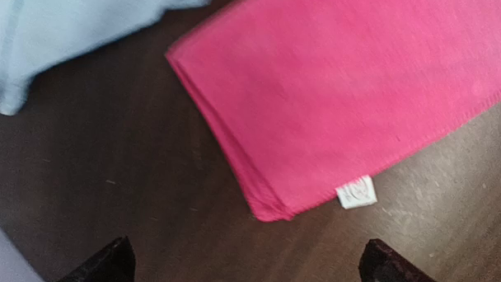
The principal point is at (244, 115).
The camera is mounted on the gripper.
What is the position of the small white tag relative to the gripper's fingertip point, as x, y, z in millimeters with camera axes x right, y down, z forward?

(82, 5, 94)

